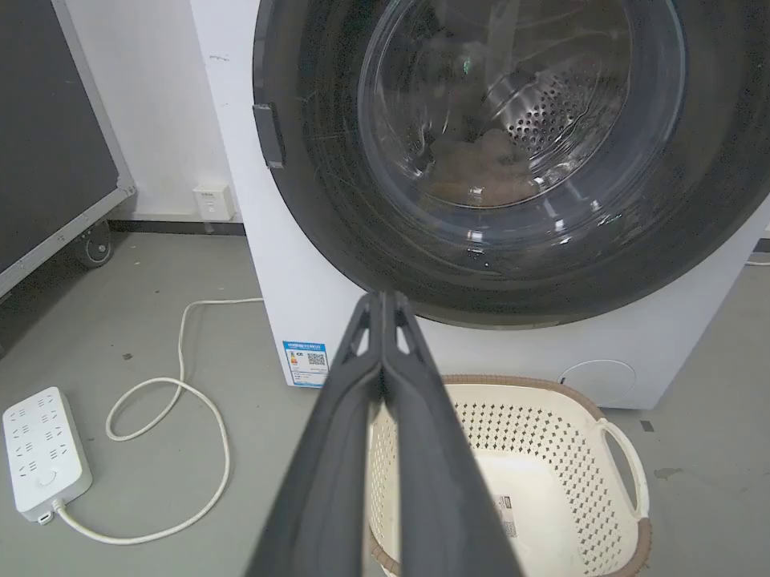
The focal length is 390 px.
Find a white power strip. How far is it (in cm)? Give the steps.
Location: (50, 471)
Edges: (10, 467), (81, 444)
Size in the image = √((81 − 10)² + (467 − 444)²) = 75 px
Physical size ≈ 11.0 cm
Distance = focal length × physical size / size in the image = 390 × 11.0 / 75 = 57.2 cm
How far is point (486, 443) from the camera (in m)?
0.593
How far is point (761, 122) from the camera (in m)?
0.320
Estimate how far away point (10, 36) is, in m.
0.722
